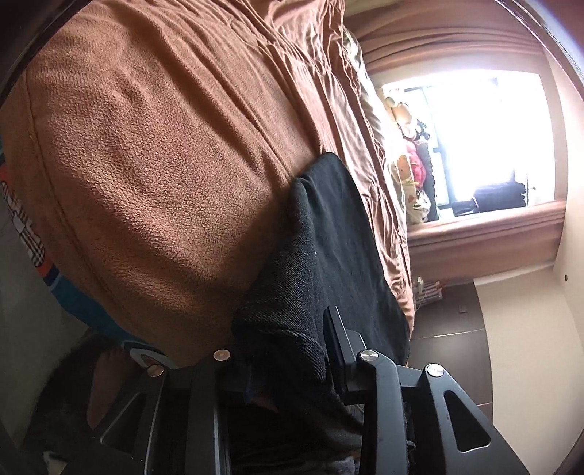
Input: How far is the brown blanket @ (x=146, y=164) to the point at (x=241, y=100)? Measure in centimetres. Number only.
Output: 11.8
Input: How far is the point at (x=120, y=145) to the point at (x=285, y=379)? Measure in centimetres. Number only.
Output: 12.5
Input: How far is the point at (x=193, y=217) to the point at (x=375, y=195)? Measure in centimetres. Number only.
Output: 61.9
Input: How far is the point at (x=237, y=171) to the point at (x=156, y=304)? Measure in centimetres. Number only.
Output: 9.6
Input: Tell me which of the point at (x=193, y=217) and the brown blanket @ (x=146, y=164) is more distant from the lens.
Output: point at (x=193, y=217)
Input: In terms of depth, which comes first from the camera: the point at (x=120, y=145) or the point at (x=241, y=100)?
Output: point at (x=120, y=145)
